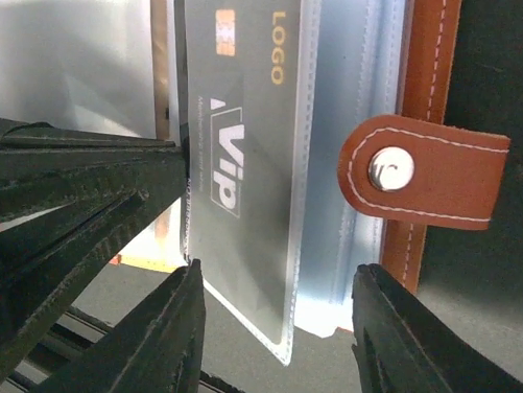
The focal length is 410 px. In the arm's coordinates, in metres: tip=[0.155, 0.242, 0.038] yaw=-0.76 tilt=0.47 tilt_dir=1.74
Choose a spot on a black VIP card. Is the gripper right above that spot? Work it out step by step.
Black VIP card: at (237, 32)
Spot straight below the gripper: (285, 277)
Error right in the picture ≈ -0.015 m
Error up in the picture ≈ 0.058 m
Picture right, in the arm's axes = (cos(yaw), sin(yaw)) = (cos(-0.76), sin(-0.76)) = (0.725, -0.689)
Picture up, in the arm's axes = (-sin(yaw), cos(yaw)) = (0.689, 0.725)
Move = error right × picture right + error up × picture up = -0.015 × (0.725, -0.689) + 0.058 × (0.689, 0.725) = (0.029, 0.052) m
Target = tip + move = (0.155, 0.242) + (0.029, 0.052) = (0.184, 0.294) m
Distance to move = √(0.029² + 0.052²) = 0.060 m
Lined up (within 0.02 m)? 0.060 ≥ 0.02, so no
